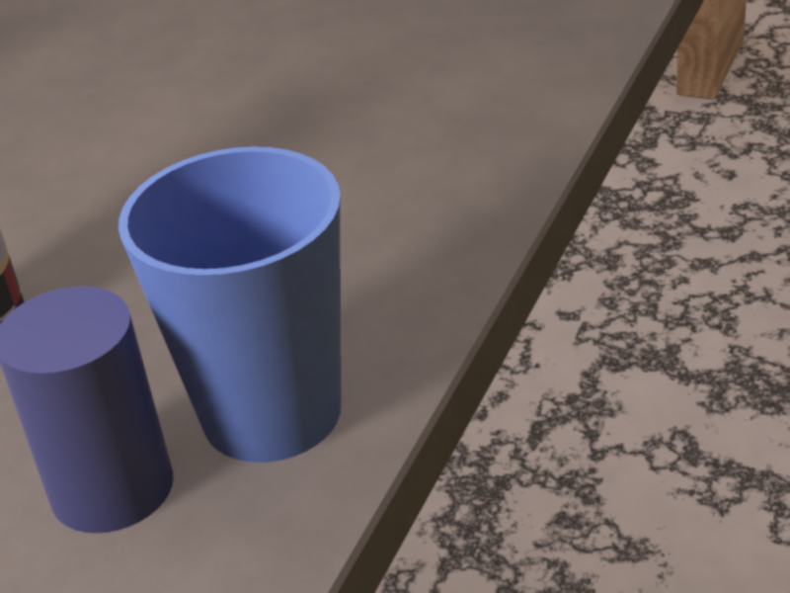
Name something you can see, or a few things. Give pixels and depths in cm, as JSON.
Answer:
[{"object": "cup", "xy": [252, 314], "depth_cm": 47.2}]

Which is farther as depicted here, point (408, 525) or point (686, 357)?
point (686, 357)

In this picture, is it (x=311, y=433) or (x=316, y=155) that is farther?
(x=316, y=155)

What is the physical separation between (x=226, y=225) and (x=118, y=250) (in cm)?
12.7

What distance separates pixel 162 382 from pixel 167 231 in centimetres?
7.7

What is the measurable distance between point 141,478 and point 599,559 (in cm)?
91.3

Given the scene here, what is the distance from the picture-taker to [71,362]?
46.3cm

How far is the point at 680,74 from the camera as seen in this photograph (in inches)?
77.13

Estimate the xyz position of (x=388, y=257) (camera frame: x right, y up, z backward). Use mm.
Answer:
(-3, 17, -615)

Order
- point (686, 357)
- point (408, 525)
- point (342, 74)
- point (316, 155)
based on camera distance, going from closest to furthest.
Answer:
point (408, 525) → point (316, 155) → point (342, 74) → point (686, 357)

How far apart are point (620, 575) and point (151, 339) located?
0.840 metres

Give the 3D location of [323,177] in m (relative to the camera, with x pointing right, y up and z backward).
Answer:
(-0.025, 0.041, -0.497)

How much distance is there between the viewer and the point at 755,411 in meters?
1.484

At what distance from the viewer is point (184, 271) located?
0.461 m

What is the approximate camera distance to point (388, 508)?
1.658 feet

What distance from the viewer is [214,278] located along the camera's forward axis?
45.9 centimetres

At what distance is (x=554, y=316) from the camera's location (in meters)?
1.636

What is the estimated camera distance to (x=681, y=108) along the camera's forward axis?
1.958 metres
